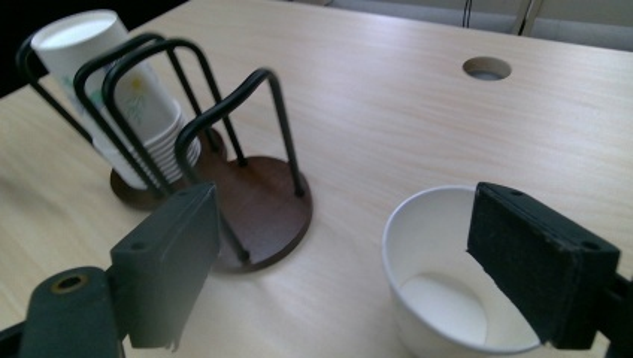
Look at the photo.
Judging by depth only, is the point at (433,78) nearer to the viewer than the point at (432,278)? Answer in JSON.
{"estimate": false}
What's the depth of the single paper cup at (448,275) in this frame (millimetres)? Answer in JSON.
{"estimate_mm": 209}
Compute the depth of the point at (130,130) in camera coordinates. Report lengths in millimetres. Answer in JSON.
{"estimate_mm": 192}
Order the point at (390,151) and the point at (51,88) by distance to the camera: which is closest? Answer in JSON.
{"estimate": "point at (390,151)"}
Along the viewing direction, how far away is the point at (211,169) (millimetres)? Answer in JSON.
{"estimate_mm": 286}
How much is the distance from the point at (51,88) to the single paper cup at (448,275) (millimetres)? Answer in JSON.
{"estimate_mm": 545}
